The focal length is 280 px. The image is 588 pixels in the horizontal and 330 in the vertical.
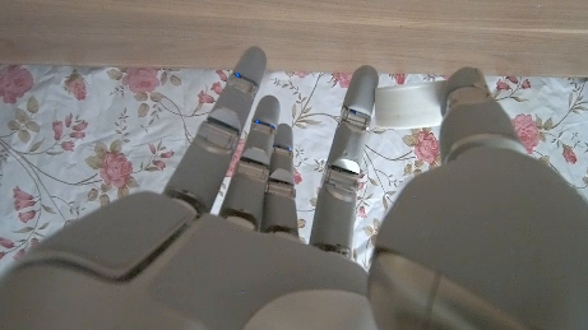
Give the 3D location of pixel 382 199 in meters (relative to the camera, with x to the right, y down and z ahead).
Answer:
(0.173, 0.062, 0.542)

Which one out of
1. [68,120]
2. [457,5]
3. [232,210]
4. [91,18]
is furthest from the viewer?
[68,120]

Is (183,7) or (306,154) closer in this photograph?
(183,7)

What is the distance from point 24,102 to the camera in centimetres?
50.9

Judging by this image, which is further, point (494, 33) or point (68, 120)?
point (68, 120)

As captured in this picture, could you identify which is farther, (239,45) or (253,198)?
(239,45)

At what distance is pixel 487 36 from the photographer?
1.285ft

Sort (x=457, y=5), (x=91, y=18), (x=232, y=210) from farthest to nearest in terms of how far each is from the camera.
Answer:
(x=91, y=18)
(x=457, y=5)
(x=232, y=210)

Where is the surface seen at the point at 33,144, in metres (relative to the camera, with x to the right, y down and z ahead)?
(-0.440, -0.032, 0.512)

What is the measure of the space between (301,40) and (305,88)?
0.130 meters

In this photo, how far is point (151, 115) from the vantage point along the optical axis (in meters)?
0.529

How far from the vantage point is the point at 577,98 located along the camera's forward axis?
566 millimetres

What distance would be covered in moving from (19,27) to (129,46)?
0.118 m

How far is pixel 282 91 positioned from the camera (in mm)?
532

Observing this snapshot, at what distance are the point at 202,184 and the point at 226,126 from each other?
3.1cm

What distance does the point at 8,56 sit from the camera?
46.9 cm

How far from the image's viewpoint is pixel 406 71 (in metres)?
0.525

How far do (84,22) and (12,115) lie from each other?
268 mm

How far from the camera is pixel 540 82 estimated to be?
1.829 ft

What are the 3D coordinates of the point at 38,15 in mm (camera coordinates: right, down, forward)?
(-300, -163, 358)

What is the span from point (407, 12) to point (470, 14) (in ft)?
0.264

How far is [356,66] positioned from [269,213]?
1.410 feet

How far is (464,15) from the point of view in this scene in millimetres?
342
